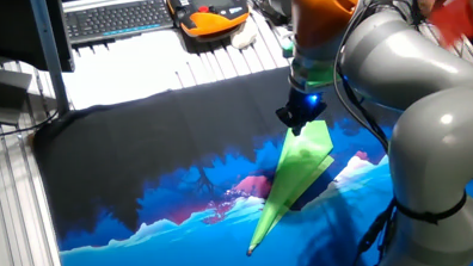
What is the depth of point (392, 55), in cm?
86.2
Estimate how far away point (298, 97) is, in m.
1.214
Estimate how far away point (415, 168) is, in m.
0.768
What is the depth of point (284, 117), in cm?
126.7
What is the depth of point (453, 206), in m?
0.804
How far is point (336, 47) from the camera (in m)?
1.078
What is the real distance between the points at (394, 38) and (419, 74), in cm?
7.2
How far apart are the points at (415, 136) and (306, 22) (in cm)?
38.3
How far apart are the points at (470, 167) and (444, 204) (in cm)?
6.8
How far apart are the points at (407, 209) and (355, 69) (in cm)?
25.1
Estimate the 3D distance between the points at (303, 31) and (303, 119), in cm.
28.8
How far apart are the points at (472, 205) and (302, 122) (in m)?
0.548
